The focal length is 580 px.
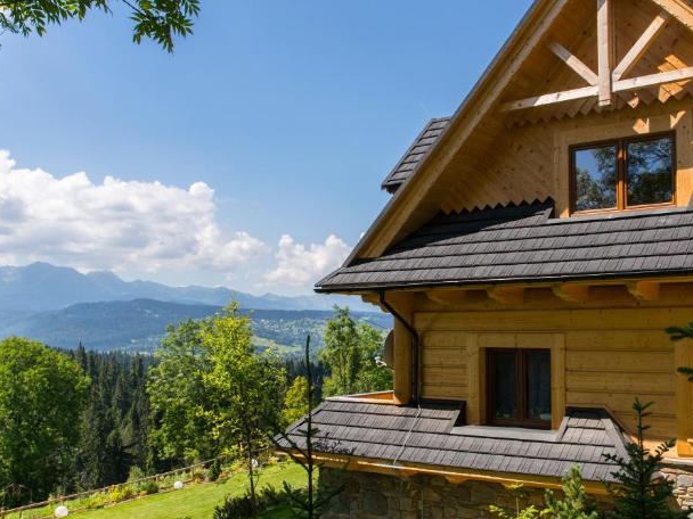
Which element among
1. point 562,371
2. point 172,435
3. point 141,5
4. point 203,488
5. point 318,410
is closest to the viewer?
point 141,5

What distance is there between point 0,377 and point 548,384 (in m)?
48.7

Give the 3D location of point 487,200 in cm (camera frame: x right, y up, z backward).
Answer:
(224, 92, -900)

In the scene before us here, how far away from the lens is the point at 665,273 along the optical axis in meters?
6.15

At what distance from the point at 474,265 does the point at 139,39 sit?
185 inches

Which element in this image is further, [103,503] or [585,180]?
[103,503]

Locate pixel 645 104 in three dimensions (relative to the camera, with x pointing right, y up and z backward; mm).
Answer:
(4057, 2108, -7507)

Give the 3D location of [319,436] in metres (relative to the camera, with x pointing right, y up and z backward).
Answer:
(-0.39, -2.83, -9.26)

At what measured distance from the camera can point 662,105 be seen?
24.3 feet

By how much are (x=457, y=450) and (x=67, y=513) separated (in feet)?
87.6

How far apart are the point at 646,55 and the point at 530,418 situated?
529 cm

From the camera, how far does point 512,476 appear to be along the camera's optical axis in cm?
707

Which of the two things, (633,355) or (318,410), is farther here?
(318,410)

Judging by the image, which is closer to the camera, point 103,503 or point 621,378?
point 621,378

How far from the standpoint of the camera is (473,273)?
25.6 ft

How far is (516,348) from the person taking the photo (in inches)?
317

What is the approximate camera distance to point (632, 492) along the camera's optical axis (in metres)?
3.48

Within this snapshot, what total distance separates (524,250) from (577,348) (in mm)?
1508

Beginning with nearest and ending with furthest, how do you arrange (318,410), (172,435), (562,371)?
(562,371)
(318,410)
(172,435)

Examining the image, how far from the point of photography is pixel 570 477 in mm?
5867

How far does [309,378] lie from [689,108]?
7.01 m

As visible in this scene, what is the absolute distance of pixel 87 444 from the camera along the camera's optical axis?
78477 millimetres

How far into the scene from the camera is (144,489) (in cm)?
3043
